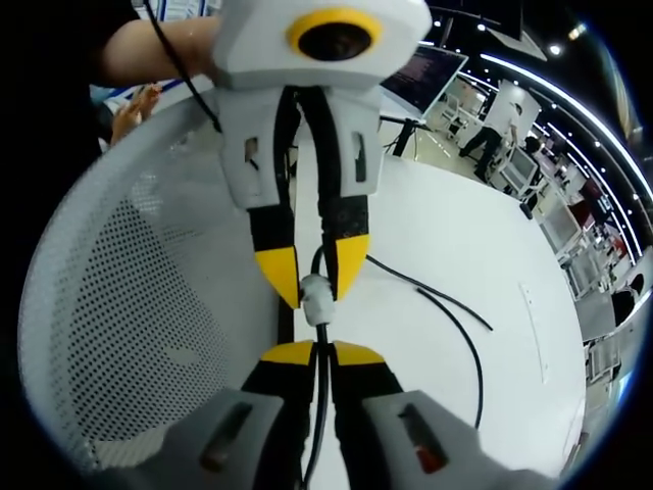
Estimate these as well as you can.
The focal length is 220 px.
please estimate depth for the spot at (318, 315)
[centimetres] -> ~11.8 centimetres
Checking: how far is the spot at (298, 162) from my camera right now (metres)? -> ~0.463 metres
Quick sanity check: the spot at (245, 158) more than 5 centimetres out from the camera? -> Yes
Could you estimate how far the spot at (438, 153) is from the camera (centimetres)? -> ~285.6 centimetres
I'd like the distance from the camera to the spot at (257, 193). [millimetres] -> ~94 millimetres
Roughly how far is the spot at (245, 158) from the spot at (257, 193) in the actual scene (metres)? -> ~0.017 metres
